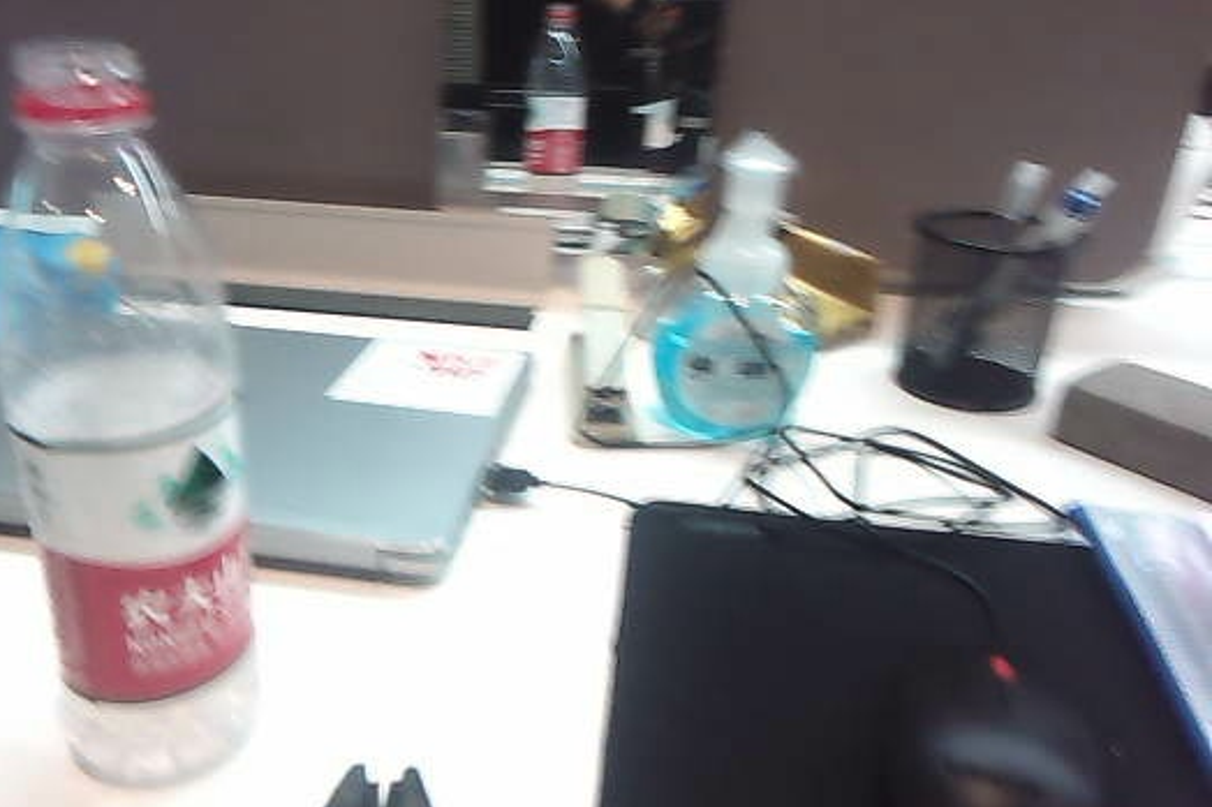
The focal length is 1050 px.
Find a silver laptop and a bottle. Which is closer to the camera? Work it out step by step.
Silver laptop: at (371, 433), depth ≈ 52.2 cm
Bottle: at (114, 371), depth ≈ 27.7 cm
Comparison: 27.7 < 52.2
Answer: bottle
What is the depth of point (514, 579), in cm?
44.7
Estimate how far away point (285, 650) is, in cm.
40.0
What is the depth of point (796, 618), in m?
0.419
